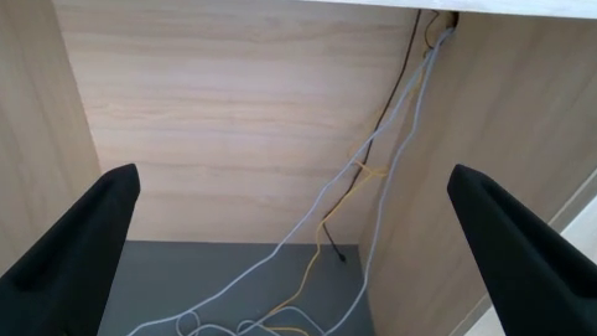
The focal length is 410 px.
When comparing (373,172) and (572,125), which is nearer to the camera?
(572,125)

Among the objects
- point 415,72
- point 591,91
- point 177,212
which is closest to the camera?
point 591,91

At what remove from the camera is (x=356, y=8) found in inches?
31.43

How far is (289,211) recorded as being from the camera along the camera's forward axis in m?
1.146

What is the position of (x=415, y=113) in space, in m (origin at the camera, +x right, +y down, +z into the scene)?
(0.246, -0.112, 0.902)

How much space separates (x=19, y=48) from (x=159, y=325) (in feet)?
2.326

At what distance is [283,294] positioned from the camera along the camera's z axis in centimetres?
111.4

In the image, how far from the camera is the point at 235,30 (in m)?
0.801

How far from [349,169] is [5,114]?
0.731 metres

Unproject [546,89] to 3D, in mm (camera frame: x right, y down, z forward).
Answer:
(312, -97, 554)

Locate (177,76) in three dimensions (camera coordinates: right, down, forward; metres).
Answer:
(-0.248, -0.187, 0.849)

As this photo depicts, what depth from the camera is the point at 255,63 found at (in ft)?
2.784

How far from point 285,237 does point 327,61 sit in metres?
0.558

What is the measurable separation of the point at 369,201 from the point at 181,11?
0.664 m

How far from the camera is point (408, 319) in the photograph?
895 millimetres

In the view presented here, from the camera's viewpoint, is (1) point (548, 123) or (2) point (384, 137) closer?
(1) point (548, 123)

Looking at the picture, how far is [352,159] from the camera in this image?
40.31 inches

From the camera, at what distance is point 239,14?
78.3 cm

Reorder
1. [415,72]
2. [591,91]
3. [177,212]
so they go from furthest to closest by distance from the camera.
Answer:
[177,212]
[415,72]
[591,91]

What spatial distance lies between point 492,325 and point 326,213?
1.806ft

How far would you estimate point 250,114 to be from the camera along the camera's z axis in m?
0.927

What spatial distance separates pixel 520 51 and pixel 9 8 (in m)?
0.747

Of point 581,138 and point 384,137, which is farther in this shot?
point 384,137
